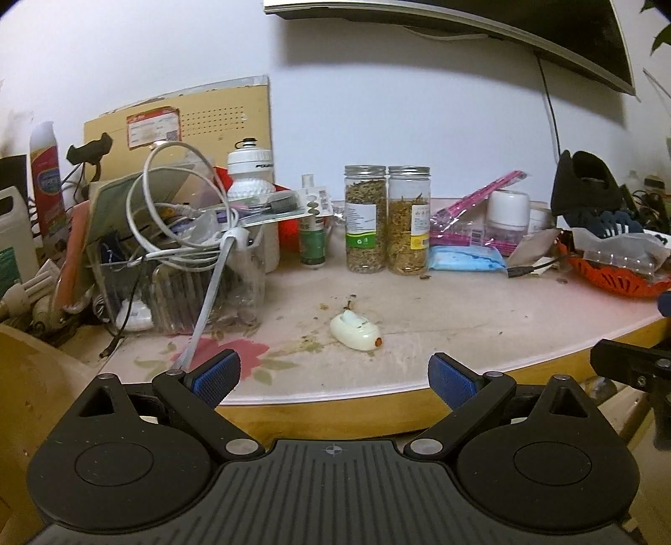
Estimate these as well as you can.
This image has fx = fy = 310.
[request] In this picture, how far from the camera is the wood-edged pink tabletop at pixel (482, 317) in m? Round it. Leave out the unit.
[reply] 0.30
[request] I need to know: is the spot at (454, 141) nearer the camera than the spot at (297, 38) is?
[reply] no
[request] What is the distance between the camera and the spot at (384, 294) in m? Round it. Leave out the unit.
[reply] 0.37
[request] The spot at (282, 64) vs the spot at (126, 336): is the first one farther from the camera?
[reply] yes
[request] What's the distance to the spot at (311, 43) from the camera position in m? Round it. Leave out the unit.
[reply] 0.45
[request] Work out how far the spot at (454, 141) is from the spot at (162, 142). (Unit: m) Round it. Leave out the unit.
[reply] 0.55
